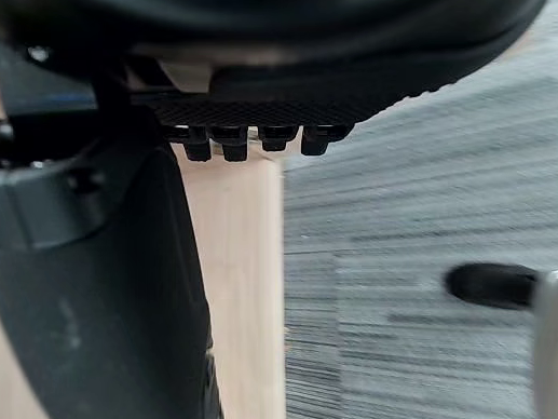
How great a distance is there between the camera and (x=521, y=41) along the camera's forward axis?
52.7cm

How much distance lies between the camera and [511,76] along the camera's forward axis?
528mm

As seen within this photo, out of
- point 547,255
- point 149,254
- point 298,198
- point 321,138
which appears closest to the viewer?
point 149,254

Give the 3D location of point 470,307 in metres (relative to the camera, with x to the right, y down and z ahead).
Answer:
(0.296, 0.152, 0.510)

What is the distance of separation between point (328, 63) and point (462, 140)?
0.58 meters

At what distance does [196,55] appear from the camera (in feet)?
0.16

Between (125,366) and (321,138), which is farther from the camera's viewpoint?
(321,138)

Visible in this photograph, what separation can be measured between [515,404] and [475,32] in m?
0.60

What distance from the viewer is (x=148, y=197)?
59 millimetres

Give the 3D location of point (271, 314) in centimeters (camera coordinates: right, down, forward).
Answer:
(-1.5, 20.7, 62.9)

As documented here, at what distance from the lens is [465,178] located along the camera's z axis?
538 mm

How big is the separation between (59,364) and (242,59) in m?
0.06

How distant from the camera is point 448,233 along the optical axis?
538 millimetres

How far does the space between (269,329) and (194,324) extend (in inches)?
22.94

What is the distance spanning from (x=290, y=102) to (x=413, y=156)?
0.57 meters

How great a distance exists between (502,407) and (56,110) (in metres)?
0.64

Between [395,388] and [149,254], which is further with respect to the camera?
[395,388]

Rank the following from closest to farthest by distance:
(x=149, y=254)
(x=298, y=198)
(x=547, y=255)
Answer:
1. (x=149, y=254)
2. (x=547, y=255)
3. (x=298, y=198)

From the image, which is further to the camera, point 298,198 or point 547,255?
point 298,198

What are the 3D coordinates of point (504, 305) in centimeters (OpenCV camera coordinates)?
(32.5, 13.8, 47.6)

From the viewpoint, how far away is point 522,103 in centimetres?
51.6

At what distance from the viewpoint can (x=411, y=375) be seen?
534mm

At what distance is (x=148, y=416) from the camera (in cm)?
6.8
